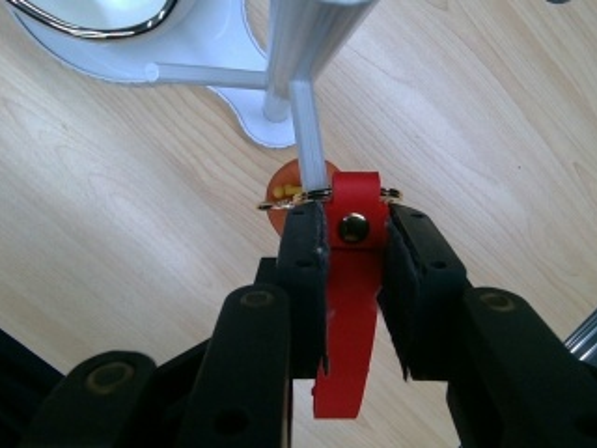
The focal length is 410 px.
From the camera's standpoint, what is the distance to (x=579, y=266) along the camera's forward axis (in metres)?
0.356

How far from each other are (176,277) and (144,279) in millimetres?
25

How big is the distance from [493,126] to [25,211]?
376 mm

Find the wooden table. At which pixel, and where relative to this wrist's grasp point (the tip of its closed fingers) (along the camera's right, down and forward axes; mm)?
(502, 140), offset (157, -76, 219)

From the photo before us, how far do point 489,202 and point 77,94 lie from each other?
33.6 centimetres

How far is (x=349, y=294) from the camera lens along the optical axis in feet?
0.338

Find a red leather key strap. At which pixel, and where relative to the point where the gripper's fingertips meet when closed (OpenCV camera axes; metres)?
(353, 280), offset (-0.001, 0.008, -0.011)

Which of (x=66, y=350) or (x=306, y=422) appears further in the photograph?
(x=306, y=422)

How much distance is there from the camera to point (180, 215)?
0.324m

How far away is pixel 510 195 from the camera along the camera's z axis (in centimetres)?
33.9

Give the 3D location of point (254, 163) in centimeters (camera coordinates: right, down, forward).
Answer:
(-3.4, -4.8, 32.0)

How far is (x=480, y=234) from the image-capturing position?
13.52 inches

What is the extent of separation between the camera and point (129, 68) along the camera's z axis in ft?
0.955

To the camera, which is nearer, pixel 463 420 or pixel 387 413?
pixel 463 420

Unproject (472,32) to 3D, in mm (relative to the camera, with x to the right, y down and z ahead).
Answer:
(139, -152, 313)

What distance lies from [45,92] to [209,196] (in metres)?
0.138

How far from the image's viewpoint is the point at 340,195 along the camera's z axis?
0.306 feet

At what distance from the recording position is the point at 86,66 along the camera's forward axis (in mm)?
290

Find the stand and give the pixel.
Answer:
[314, 36]

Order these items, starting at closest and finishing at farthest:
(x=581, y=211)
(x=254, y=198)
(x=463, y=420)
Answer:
(x=463, y=420)
(x=254, y=198)
(x=581, y=211)
